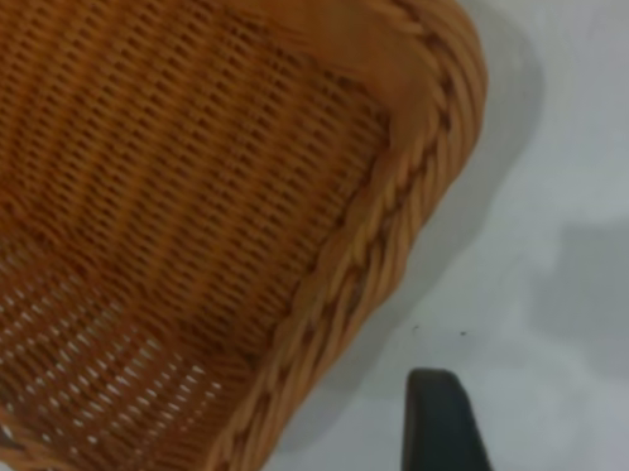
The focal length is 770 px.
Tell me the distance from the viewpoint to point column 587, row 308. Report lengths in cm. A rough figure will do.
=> 26 cm.
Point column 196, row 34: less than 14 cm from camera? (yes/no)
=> No.
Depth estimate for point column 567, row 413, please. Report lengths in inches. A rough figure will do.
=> 11 in.
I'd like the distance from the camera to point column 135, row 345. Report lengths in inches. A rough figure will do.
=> 12 in.
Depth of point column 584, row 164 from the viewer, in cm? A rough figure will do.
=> 26 cm.
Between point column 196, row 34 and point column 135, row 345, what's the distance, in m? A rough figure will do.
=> 0.13 m.
